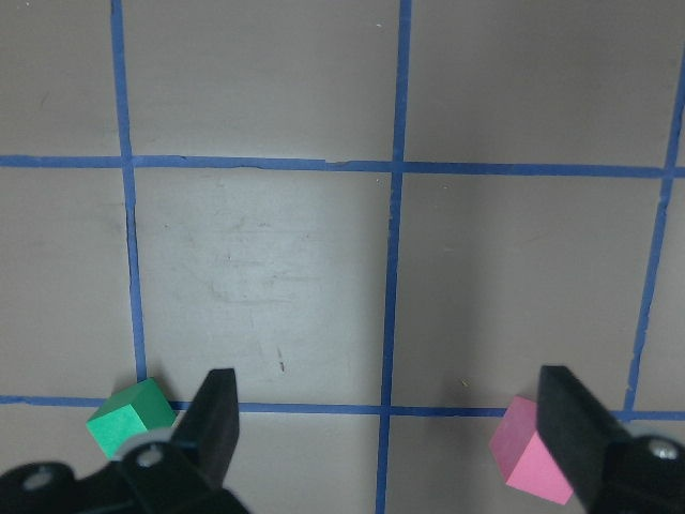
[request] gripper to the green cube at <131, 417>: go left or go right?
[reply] Looks like left.
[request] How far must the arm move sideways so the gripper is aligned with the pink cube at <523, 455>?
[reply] About 13.4 centimeters right, I think.
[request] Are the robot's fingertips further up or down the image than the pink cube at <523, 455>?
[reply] In the image, the robot's fingertips appear further up.
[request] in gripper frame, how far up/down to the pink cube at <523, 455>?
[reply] It's 19.1 centimeters down.
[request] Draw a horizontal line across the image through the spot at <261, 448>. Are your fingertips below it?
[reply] No.
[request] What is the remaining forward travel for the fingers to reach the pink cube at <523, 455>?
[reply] 24.8 centimeters forward.
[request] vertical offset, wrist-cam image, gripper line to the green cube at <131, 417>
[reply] Shift 16.3 centimeters down to line up.
